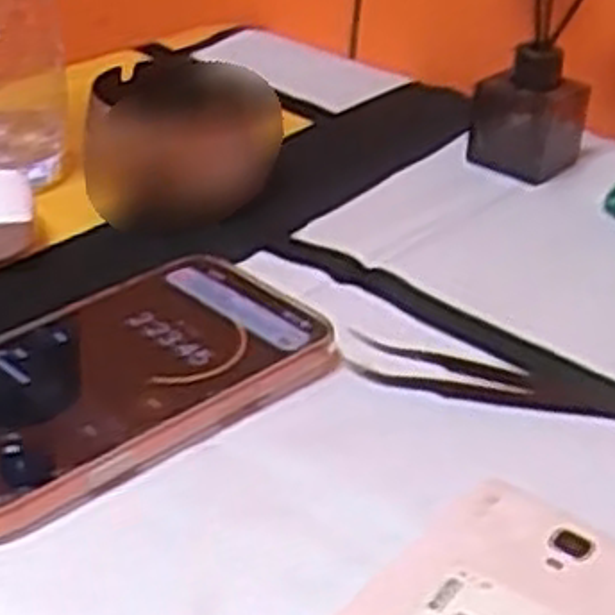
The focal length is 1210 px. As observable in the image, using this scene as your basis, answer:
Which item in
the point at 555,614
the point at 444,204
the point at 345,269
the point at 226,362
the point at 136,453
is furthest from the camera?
the point at 444,204

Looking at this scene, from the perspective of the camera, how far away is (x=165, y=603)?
13.44 inches

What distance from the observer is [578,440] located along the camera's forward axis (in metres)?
0.436

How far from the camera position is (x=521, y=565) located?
35.9cm

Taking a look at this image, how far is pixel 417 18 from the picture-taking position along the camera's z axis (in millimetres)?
820

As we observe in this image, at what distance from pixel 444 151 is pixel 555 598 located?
1.096 feet

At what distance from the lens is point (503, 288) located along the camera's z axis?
55.3 cm

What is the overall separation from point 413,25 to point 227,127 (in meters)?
0.298

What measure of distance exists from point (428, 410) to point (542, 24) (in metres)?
0.253

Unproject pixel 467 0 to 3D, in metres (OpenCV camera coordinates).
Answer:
(0.109, -0.210, 0.833)

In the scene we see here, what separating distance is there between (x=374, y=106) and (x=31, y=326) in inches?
12.50

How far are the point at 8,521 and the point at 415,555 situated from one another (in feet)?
0.403

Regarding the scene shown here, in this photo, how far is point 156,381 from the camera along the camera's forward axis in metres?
0.422

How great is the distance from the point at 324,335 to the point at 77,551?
0.133 m

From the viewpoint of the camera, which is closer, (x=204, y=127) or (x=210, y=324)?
(x=210, y=324)

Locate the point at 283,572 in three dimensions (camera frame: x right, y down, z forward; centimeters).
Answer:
(-0.7, 7.8, 35.8)

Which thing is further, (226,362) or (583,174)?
(583,174)

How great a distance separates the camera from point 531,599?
0.349 meters

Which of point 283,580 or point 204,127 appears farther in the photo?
point 204,127

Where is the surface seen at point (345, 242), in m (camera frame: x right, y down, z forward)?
(0.018, -0.030, 0.559)

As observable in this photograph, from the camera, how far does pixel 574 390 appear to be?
18.26 inches

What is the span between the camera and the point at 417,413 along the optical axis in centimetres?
44.3

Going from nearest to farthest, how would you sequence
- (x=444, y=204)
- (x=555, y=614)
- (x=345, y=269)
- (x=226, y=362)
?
(x=555, y=614) < (x=226, y=362) < (x=345, y=269) < (x=444, y=204)
